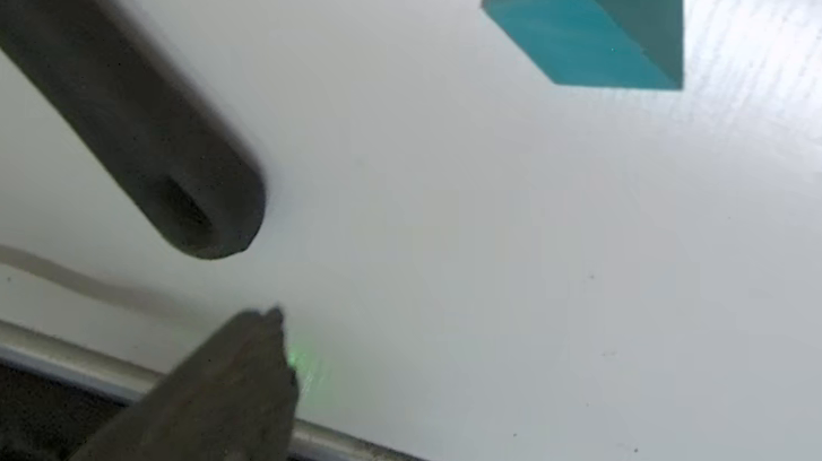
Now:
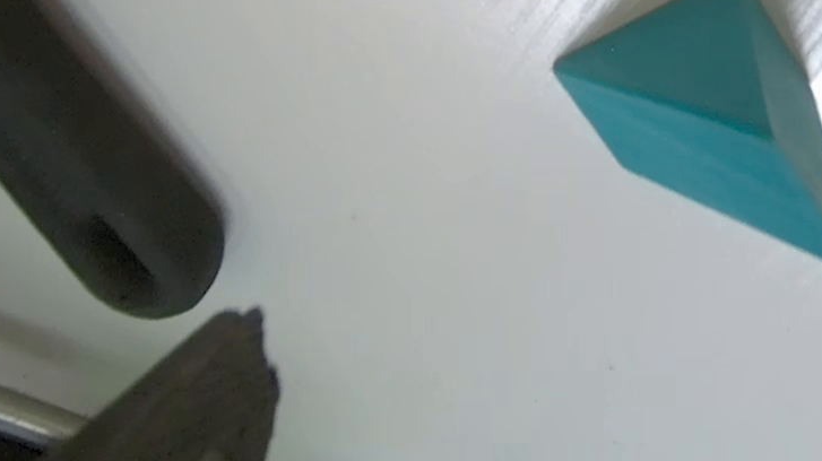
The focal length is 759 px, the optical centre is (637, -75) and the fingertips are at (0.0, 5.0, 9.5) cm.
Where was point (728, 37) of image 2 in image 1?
out of view
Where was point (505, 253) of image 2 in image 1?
[480, 178]
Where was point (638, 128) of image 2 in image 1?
[555, 46]
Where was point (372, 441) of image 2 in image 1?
[413, 384]
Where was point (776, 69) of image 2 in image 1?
out of view
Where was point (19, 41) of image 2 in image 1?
[96, 38]
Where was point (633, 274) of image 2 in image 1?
[585, 181]
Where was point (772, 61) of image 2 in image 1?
out of view
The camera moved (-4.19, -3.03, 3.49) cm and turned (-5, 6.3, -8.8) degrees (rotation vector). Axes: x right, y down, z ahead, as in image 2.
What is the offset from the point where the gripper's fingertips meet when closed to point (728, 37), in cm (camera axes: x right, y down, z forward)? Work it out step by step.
Match in image 1: out of view, so can't triangulate
Depth: about 12.1 cm
Right of the camera = (x - centre x) * depth / focal length = (728 - 637) * 12.1 / 759 = 1.5 cm
Down from the camera = (y - centre y) * depth / focal length = (37 - (-75)) * 12.1 / 759 = 1.8 cm
Offset = (right, down, depth) - fingertips = (1.5, 1.8, 12.1) - (0.0, 5.0, 9.5) = (1.5, -3.2, 2.6) cm
Would the fingertips close on that exact spot? no
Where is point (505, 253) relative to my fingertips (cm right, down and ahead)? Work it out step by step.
Match in image 1: (480, 178)
Lens distortion: small
Without the rotation = (480, 178) rotated by (5, -6.3, 8.8) degrees = (363, 80)
Parallax in y = 80 - 253 = -173 px
Pixels from centre = 80 - (-75) = 155 px
Depth = (focal length * move down - pixels from centre * move ahead) / parallax = (759 * (-3.03) - 155 * 3.49) / (-173) = (-2299.77 - 540.95) / (-173) = -2840.72 / (-173) = 16.4 cm
Right of the camera: about -2.8 cm
Down from the camera: about 6.7 cm
Offset = (right, down, depth) - fingertips = (-2.8, 6.7, 16.4) - (0.0, 5.0, 9.5) = (-2.8, 1.7, 6.9) cm
Would the fingertips close on that exact spot? no
